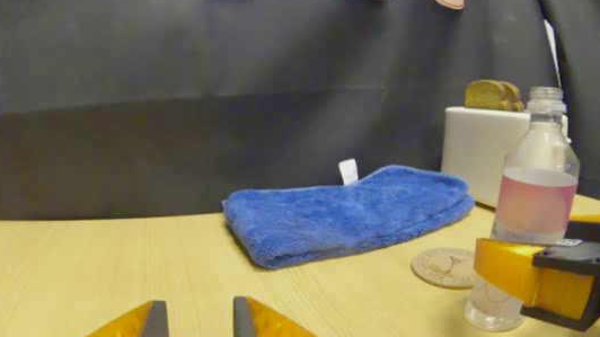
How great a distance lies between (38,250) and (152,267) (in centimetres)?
16.1

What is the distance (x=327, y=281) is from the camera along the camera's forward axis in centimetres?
36.6

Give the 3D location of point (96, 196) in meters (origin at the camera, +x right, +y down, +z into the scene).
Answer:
(-0.302, 0.053, 0.477)

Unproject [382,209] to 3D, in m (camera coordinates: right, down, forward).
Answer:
(0.122, 0.066, 0.512)

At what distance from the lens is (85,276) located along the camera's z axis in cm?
32.2

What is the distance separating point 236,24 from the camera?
504 millimetres

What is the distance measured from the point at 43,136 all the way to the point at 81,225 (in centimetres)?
16.4

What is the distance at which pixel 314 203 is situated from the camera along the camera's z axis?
20.41 inches

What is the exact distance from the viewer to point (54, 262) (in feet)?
1.111

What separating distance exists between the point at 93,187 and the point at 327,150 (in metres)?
0.390

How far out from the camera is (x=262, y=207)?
48.1cm

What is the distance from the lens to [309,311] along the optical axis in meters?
0.307

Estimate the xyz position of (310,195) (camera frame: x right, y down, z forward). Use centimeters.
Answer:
(1.7, 4.6, 54.7)

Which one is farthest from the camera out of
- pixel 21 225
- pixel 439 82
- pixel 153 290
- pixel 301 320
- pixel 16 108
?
pixel 439 82

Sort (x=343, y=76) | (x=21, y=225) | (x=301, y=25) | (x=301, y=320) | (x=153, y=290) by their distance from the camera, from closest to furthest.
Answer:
(x=301, y=320) → (x=153, y=290) → (x=21, y=225) → (x=301, y=25) → (x=343, y=76)

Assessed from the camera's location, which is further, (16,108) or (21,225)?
(21,225)

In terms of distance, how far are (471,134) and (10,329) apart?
712 mm

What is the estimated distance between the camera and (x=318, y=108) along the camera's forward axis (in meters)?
0.595

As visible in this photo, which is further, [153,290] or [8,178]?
[8,178]

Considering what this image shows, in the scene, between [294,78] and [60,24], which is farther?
[294,78]

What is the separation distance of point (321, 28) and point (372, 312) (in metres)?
0.485

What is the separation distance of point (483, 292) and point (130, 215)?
0.489m

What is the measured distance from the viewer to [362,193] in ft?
1.867
